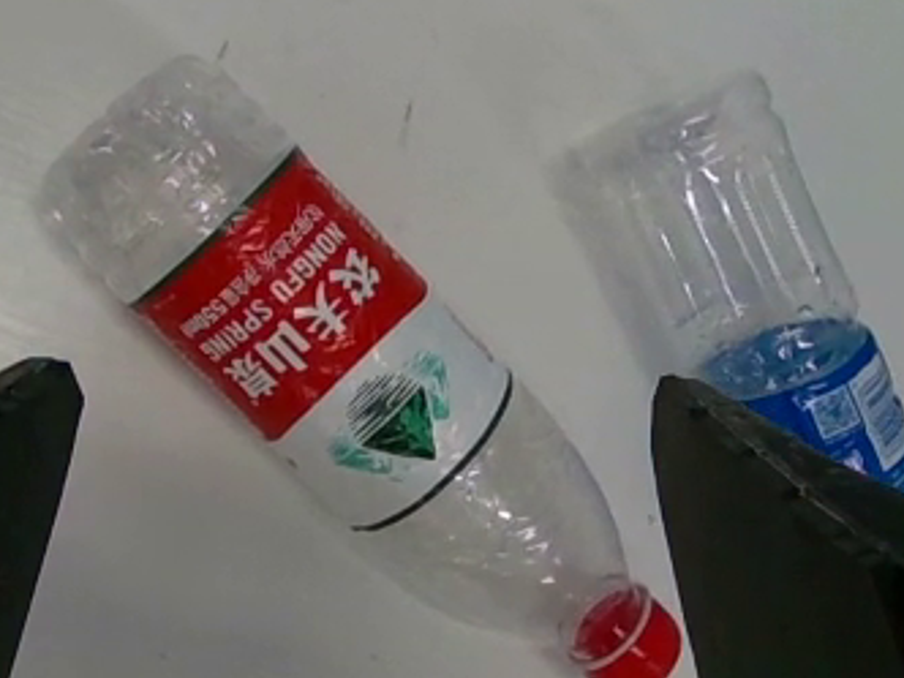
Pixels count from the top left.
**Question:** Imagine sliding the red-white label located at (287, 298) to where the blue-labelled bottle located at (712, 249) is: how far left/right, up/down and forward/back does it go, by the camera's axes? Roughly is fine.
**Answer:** right by 130 mm, up by 14 mm, forward by 88 mm

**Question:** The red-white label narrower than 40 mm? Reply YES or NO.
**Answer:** NO

